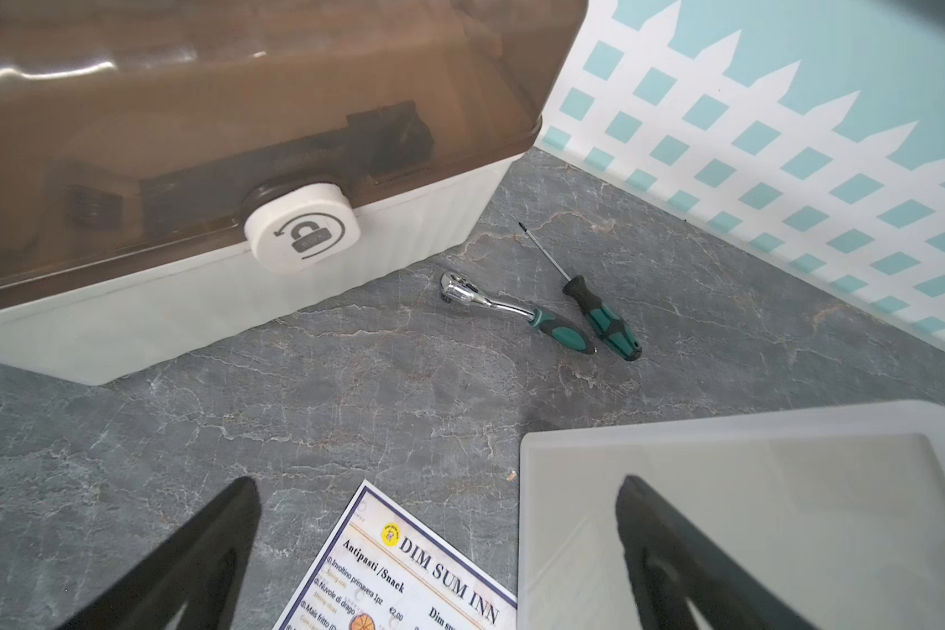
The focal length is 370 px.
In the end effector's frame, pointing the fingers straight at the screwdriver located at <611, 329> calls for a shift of 16 centimetres to the right and 10 centimetres down.
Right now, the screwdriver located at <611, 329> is 29 centimetres from the gripper tips.
